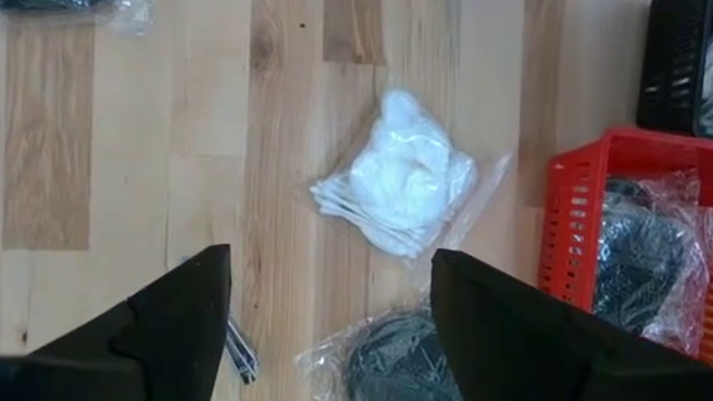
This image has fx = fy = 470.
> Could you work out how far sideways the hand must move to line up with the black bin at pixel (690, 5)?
Roughly 22.5 cm to the right.
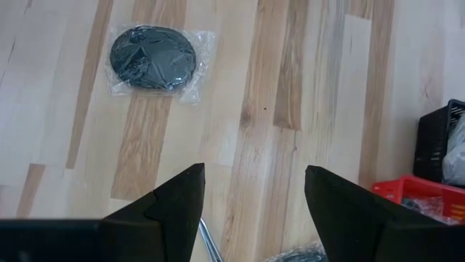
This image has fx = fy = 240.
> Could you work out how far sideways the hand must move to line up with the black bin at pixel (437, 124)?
Roughly 25.7 cm to the right.
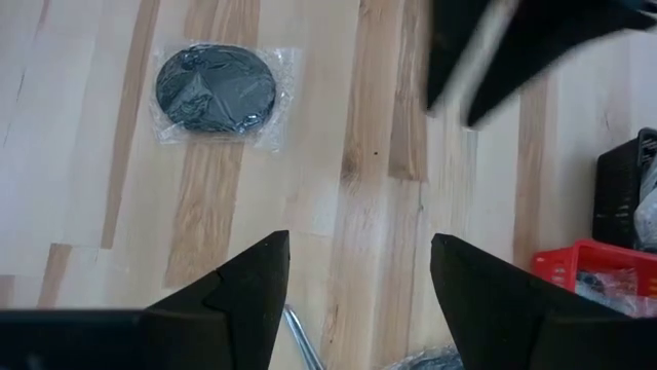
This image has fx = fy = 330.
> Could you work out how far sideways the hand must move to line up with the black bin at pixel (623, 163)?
Roughly 25.9 cm to the right.
